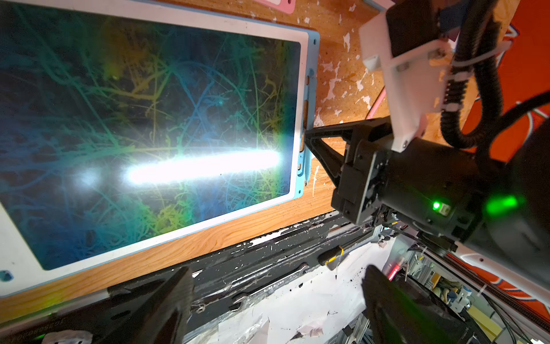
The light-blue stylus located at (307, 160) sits 26.3cm from the camera.
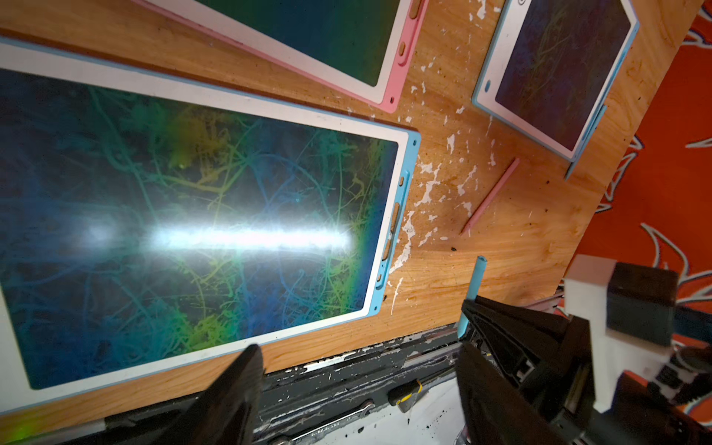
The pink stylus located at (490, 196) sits 31.8cm from the camera.
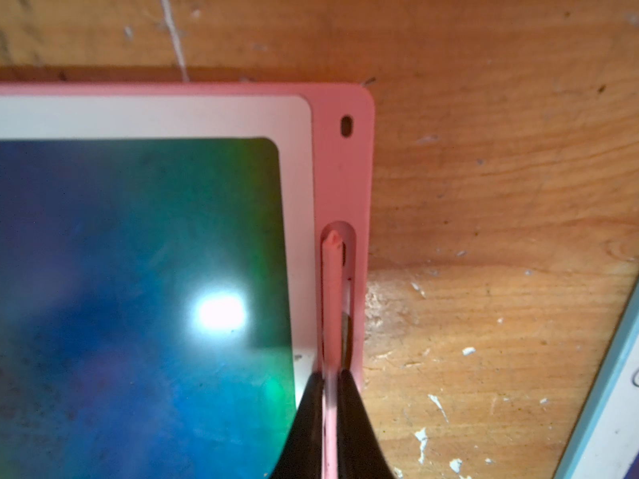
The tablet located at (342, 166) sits 6.9cm from the camera.
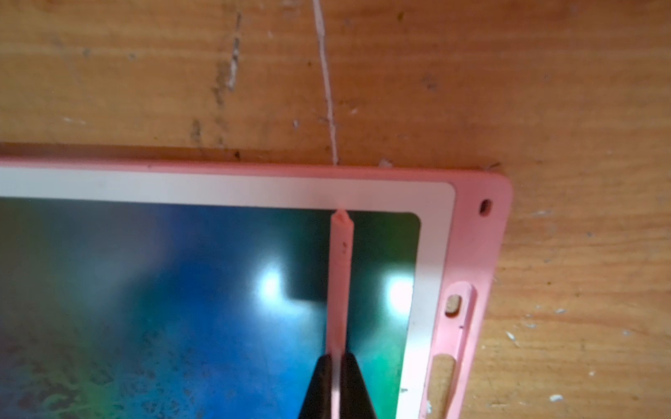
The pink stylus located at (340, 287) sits 9.0cm from the camera.
